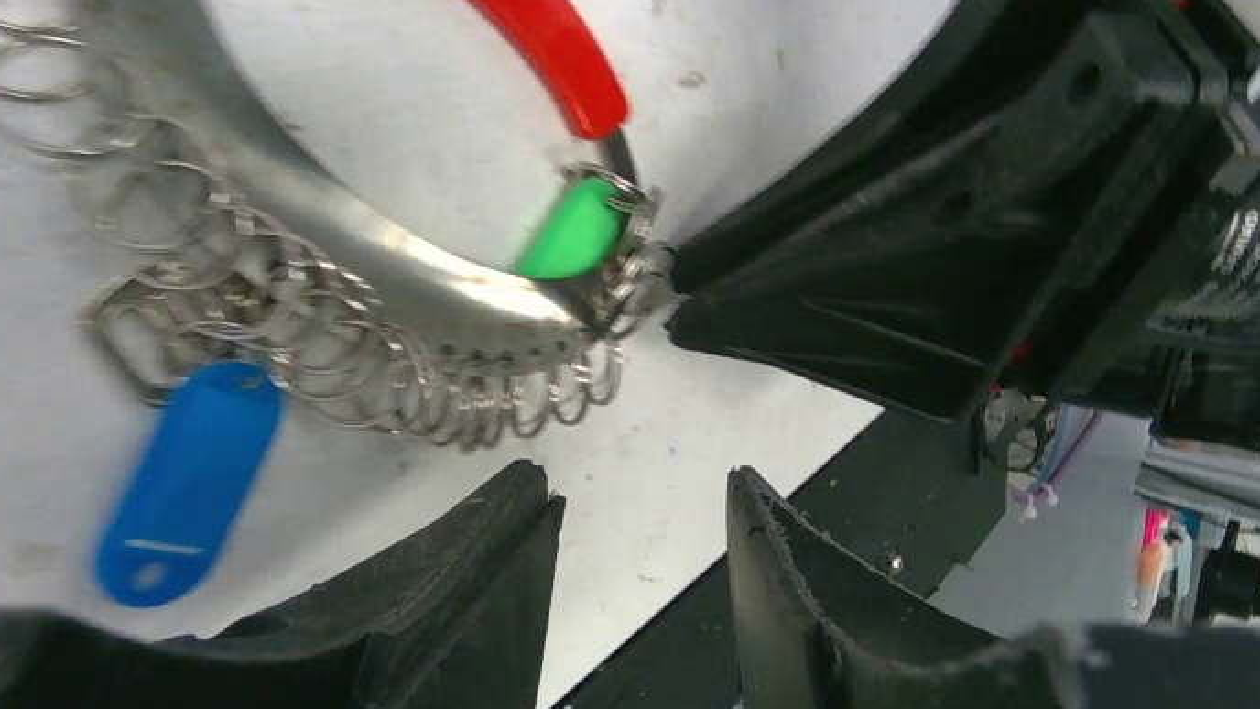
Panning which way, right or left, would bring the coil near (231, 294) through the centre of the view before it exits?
Left
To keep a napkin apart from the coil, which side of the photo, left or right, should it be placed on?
Right
